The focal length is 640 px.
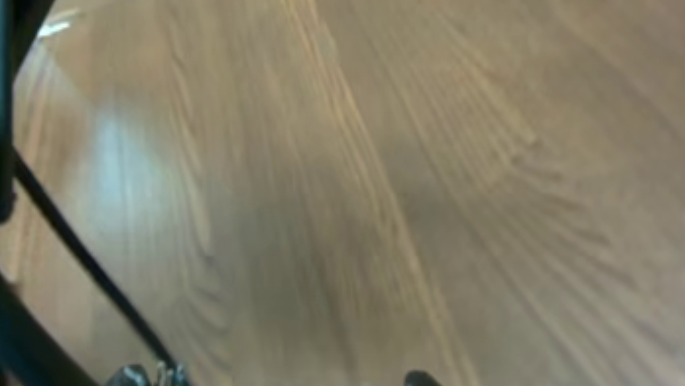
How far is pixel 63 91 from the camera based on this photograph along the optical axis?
0.745 meters

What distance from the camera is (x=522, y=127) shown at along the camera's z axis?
534 mm

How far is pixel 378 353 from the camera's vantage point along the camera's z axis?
1.497 ft

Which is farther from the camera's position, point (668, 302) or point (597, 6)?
point (597, 6)

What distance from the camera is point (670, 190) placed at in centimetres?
47.0

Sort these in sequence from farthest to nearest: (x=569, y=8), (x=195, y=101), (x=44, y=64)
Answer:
(x=44, y=64) → (x=195, y=101) → (x=569, y=8)

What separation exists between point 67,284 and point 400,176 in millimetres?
315

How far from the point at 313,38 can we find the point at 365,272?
0.289 meters

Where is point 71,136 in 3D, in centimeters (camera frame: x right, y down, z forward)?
(-30.3, -6.3, 69.0)

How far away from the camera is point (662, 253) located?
0.446m

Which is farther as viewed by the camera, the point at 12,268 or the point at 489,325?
the point at 12,268

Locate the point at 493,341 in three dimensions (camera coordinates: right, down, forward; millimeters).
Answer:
(99, 99, 441)

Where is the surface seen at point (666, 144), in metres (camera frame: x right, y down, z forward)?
(0.239, -0.036, 0.492)

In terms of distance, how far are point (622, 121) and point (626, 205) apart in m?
0.078

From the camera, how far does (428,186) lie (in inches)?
20.72

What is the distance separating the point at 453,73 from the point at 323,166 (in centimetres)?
14.7

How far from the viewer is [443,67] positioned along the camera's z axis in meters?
0.596

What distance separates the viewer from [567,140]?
515 mm

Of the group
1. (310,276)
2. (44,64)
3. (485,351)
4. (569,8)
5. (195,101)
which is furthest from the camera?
(44,64)

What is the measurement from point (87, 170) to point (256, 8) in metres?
0.266

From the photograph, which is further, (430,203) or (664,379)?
(430,203)

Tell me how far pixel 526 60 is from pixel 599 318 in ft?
0.803

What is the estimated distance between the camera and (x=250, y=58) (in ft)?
2.236
